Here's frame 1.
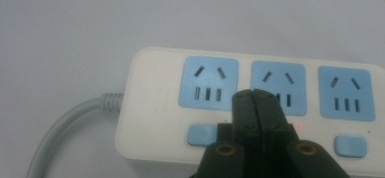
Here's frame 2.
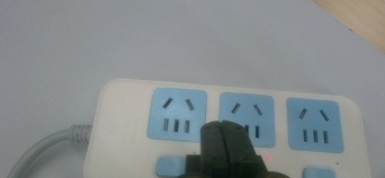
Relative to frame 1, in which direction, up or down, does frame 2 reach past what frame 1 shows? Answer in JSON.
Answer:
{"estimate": "up"}
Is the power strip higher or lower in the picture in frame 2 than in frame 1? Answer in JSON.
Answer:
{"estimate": "lower"}
